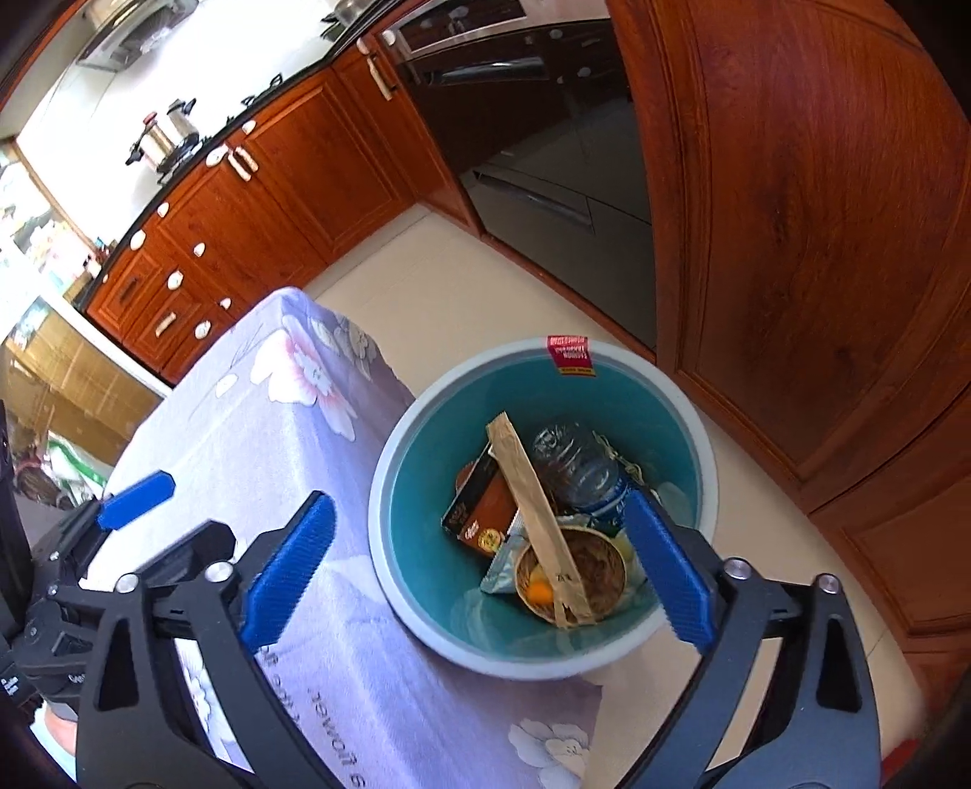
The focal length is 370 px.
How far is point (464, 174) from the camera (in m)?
0.759
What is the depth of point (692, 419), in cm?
20.7
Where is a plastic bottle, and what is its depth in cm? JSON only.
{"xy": [568, 456], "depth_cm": 32.7}
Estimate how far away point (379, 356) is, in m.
0.628
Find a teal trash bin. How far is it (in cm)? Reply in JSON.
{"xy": [429, 576], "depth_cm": 25.8}
